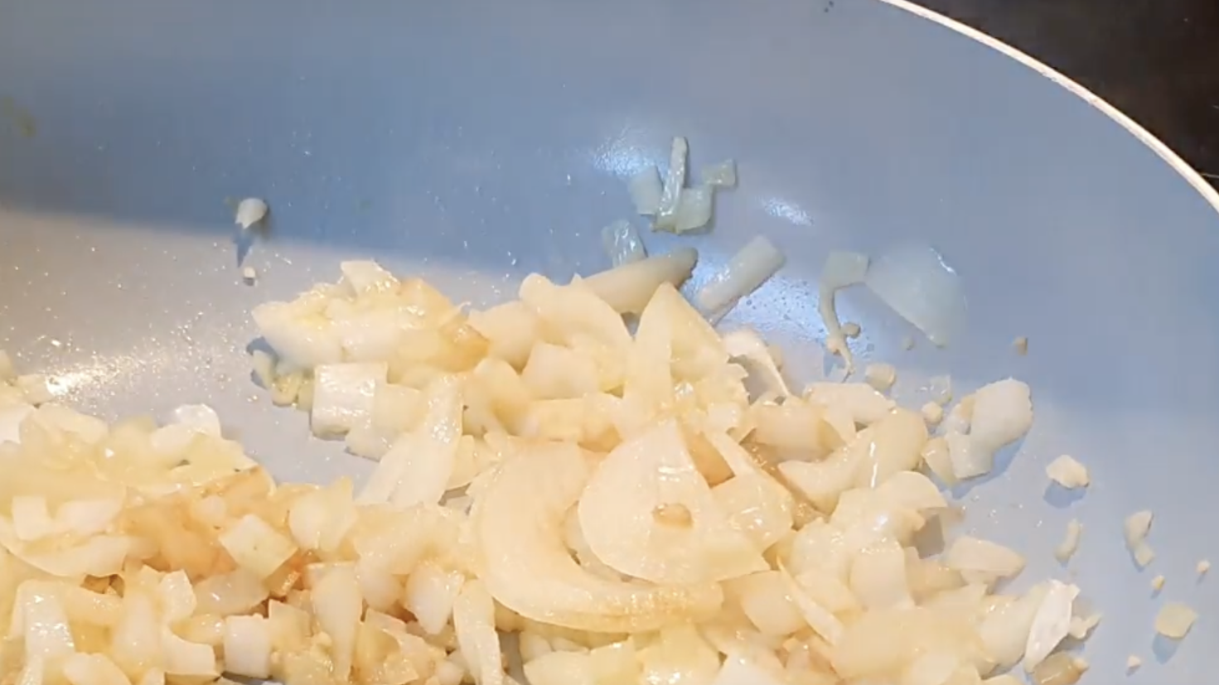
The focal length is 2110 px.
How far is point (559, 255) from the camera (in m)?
0.367
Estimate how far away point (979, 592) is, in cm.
31.3
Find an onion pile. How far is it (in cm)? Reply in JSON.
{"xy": [389, 607], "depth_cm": 32.3}
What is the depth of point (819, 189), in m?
0.348
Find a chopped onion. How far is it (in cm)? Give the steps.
Position in the image: (641, 279)
Edges: (596, 294), (698, 257)
Size in pixels = sqrt((698 - 596)^2 + (294 - 257)^2) = 109 px
Physical size ≈ 1.9 cm
Distance from the camera = focal length * physical size / size in pixels = 2110 * 1.9 / 109 = 36.8 cm
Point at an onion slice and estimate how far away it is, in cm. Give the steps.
Position in the image: (547, 558)
Edges: (486, 489), (655, 627)
Size in pixels = sqrt((655 - 486)^2 + (627 - 489)^2) = 218 px
Physical size ≈ 3.3 cm
Distance from the camera = focal length * physical size / size in pixels = 2110 * 3.3 / 218 = 31.9 cm
